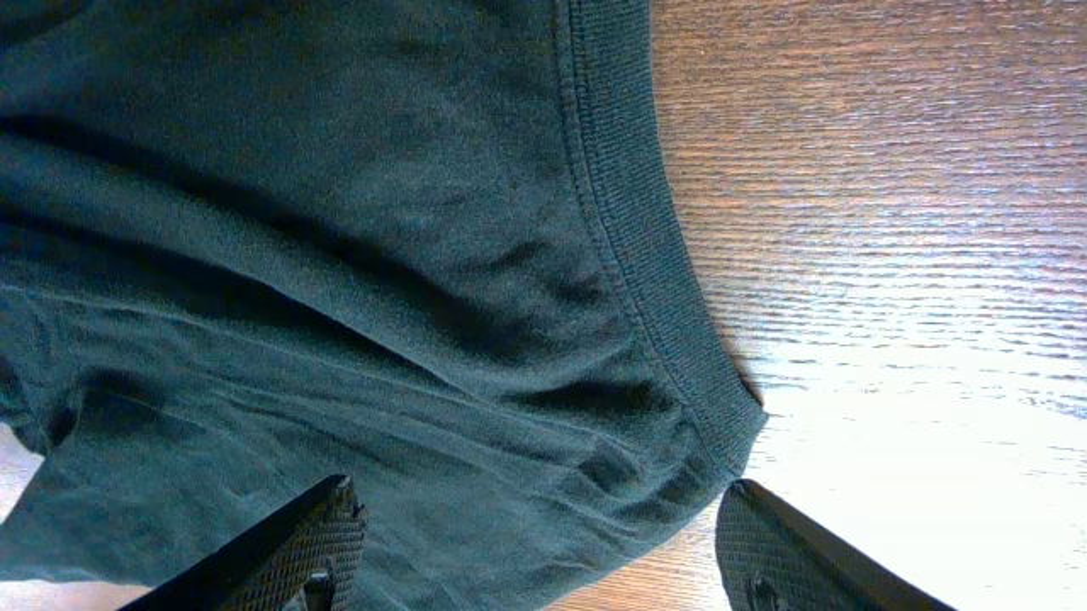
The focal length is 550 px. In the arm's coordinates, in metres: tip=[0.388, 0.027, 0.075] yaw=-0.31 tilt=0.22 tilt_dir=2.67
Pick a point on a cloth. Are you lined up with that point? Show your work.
Cloth: pixel (349, 279)
Spot straight below the gripper: (598, 321)
Error right in the image ≈ -0.079 m
Error up in the image ≈ 0.008 m
Image right, in the arm's axes = (cos(yaw), sin(yaw)) = (cos(-0.31), sin(-0.31)) = (0.952, -0.305)
Image up, in the arm's axes = (-sin(yaw), cos(yaw)) = (0.305, 0.952)
Move = error right · image right + error up · image up = -0.079 · (0.952, -0.305) + 0.008 · (0.305, 0.952) = (-0.073, 0.032) m
New position = tip + move = (0.388, 0.027) + (-0.073, 0.032) = (0.315, 0.059) m
Length of the move = √((-0.073)² + 0.032²) = 0.080 m
Lined up (within 0.02 m)? 0.080 ≥ 0.02, so no
